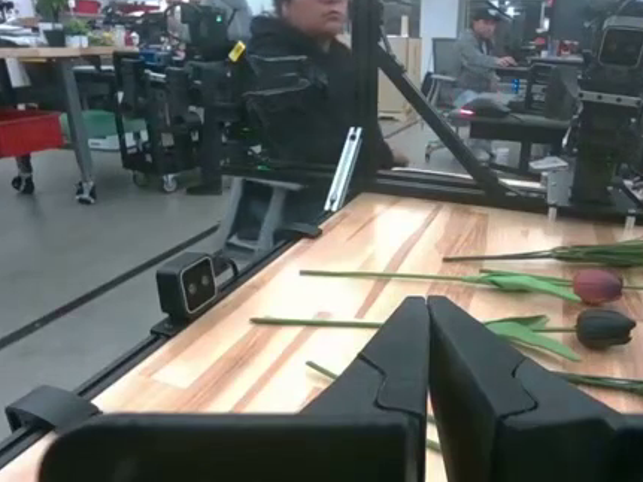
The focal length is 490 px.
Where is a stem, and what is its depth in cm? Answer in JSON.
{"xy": [266, 320], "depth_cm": 44.4}
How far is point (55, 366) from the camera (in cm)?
168.8
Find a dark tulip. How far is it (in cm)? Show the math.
Location: (604, 327)
Endpoints: (576, 329), (631, 329)
Span in pixels = 631 − 576 = 55 px
True span ≈ 4.4 cm
Depth = focal length × true span ÷ span in pixels = 490 × 4.4 ÷ 55 = 39.2 cm
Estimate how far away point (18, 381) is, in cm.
161.2
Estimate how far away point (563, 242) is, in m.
0.631
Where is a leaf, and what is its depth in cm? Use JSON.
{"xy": [524, 335], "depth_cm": 41.5}
